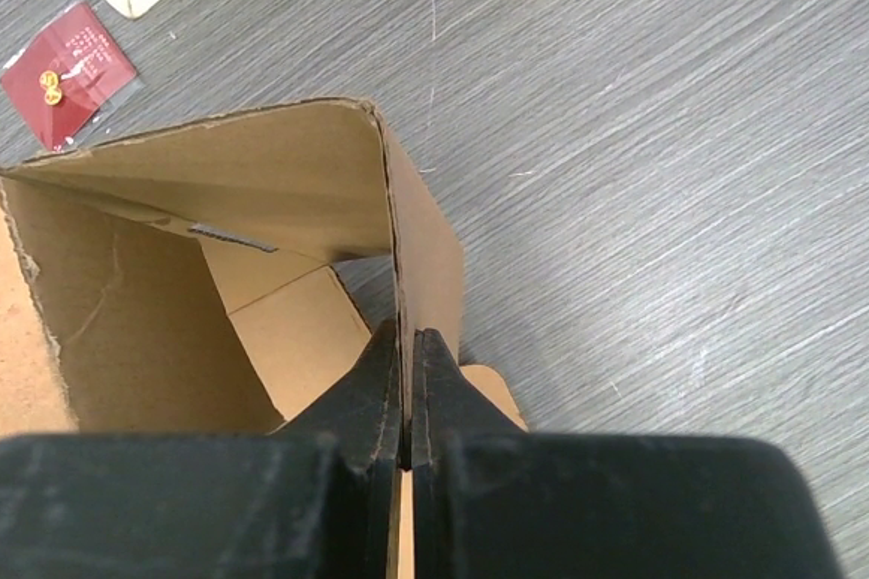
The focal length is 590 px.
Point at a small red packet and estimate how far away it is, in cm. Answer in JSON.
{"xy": [56, 102], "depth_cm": 32.7}
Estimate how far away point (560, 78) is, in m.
0.291
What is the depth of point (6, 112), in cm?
33.5
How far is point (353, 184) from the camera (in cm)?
15.9
